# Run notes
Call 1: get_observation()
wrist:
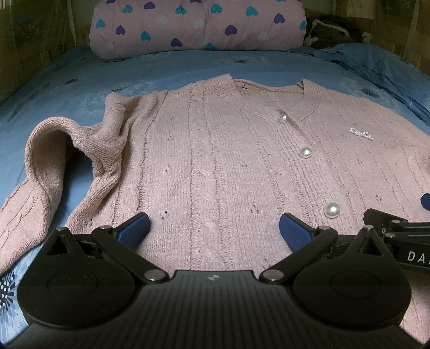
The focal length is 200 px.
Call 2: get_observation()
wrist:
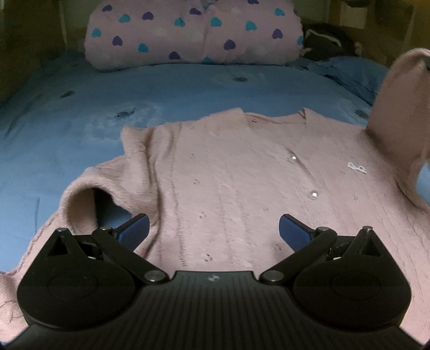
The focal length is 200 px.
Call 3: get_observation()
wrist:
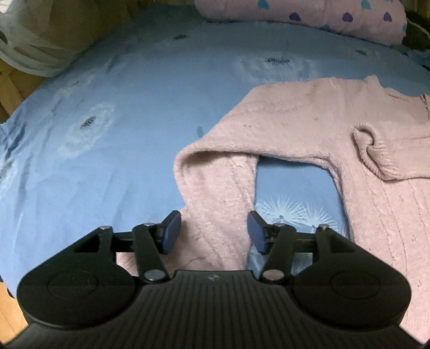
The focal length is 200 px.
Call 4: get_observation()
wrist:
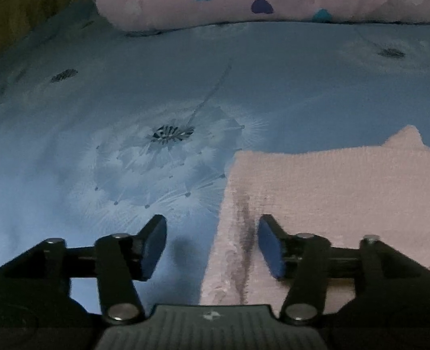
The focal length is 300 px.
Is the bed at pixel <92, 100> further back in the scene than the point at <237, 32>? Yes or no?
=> No
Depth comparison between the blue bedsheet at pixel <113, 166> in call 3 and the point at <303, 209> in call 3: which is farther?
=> blue bedsheet at pixel <113, 166> in call 3
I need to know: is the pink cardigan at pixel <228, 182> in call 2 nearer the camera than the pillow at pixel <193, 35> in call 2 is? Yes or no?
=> Yes
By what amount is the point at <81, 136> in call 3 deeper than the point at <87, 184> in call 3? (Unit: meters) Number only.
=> 0.064
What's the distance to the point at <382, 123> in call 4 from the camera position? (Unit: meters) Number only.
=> 0.242
